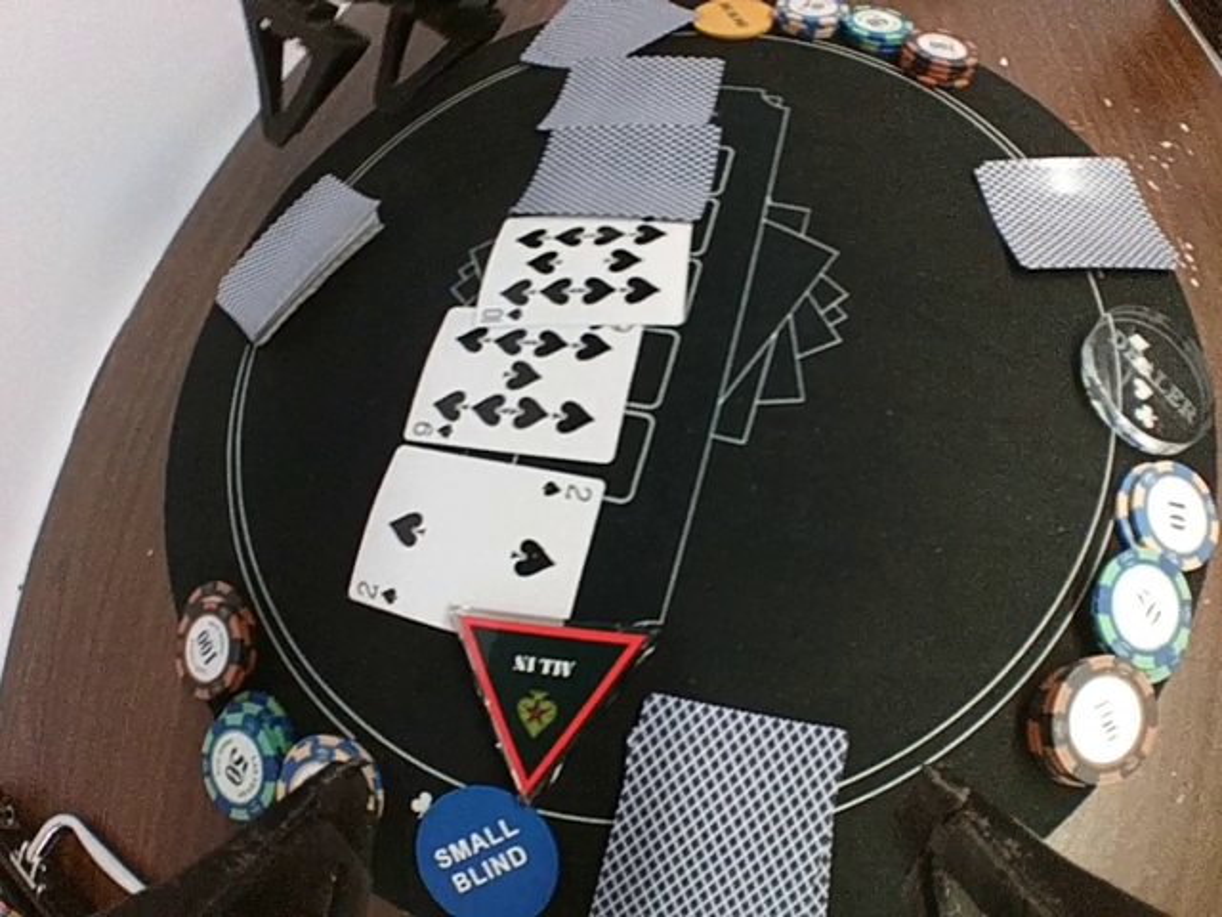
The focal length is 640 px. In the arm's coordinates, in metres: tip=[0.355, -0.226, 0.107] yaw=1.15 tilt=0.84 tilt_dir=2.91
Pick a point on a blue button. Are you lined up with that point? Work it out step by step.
Blue button: at (485, 849)
Going straight down, the gripper lands at: (698, 776)
Offset right in the image ≈ -0.066 m
Offset up in the image ≈ -0.026 m
Image right, in the arm's axes = (cos(yaw), sin(yaw)) = (cos(1.15), sin(1.15)) = (0.408, 0.913)
Image up, in the arm's axes = (-sin(yaw), cos(yaw)) = (-0.913, 0.408)
Move = offset right × image right + offset up × image up = -0.066 × (0.408, 0.913) + (-0.026) × (-0.913, 0.408) = (-0.003, -0.071) m
New position = tip + move = (0.355, -0.226) + (-0.003, -0.071) = (0.352, -0.297) m
Length of the move = √((-0.003)² + (-0.071)²) = 0.071 m
Lined up (within 0.02 m)? 0.071 ≥ 0.02, so no
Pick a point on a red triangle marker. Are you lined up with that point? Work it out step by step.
Red triangle marker: at (545, 673)
Going straight down, the gripper lands at: (698, 776)
Offset right in the image ≈ -0.045 m
Offset up in the image ≈ 0.031 m
Image right, in the arm's axes = (cos(yaw), sin(yaw)) = (cos(1.15), sin(1.15)) = (0.408, 0.913)
Image up, in the arm's axes = (-sin(yaw), cos(yaw)) = (-0.913, 0.408)
Move = offset right × image right + offset up × image up = -0.045 × (0.408, 0.913) + 0.031 × (-0.913, 0.408) = (-0.047, -0.028) m
New position = tip + move = (0.355, -0.226) + (-0.047, -0.028) = (0.308, -0.254) m
Length of the move = √((-0.047)² + (-0.028)²) = 0.055 m
Lined up (within 0.02 m)? 0.055 ≥ 0.02, so no
